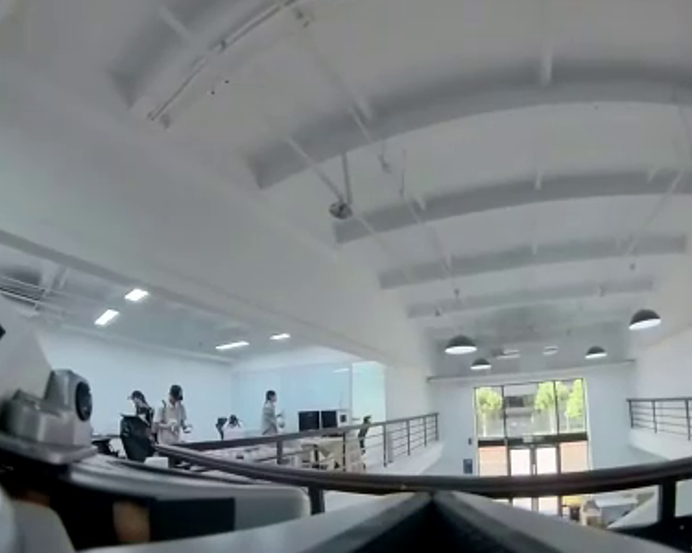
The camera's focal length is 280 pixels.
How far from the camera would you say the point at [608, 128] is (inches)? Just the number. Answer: 82.1
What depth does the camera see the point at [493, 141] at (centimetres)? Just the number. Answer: 274.3
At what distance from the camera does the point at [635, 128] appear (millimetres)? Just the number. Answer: 1916
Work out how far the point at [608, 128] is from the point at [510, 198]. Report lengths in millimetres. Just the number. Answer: 1420
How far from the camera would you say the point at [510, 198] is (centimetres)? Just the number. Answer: 326.5
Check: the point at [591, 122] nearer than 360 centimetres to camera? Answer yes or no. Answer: yes
